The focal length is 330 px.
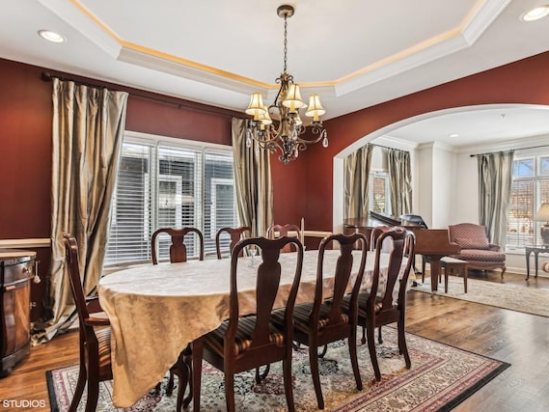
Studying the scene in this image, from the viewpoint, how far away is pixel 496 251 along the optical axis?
6450 millimetres

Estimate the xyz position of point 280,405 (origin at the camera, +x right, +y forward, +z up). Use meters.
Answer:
(0.04, 2.06, -1.25)

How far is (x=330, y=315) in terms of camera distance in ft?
7.21

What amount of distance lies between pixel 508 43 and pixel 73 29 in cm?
355

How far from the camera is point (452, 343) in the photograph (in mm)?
3041

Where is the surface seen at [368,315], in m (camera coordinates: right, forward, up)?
(0.69, 2.41, -0.80)

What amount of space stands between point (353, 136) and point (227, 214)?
2.11m

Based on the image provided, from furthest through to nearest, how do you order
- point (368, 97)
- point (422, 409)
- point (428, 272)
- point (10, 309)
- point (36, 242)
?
1. point (428, 272)
2. point (368, 97)
3. point (36, 242)
4. point (10, 309)
5. point (422, 409)

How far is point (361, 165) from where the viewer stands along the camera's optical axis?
616 cm

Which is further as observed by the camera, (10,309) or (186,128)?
(186,128)

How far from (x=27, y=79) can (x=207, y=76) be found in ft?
5.69

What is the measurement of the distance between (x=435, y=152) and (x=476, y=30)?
5010mm

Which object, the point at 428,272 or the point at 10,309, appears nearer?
the point at 10,309

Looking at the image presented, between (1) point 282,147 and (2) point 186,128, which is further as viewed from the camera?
(2) point 186,128

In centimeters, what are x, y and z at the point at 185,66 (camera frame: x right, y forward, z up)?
(-93, 344, 146)

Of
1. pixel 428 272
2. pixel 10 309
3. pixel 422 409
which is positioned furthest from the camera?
pixel 428 272

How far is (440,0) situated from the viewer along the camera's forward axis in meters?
2.39

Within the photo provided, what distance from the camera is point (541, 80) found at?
292 cm

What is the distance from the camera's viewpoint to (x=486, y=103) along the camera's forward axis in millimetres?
3278

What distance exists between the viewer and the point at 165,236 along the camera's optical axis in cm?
406

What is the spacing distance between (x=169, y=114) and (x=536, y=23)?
367 centimetres

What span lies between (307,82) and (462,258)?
454cm

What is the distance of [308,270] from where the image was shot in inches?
99.6
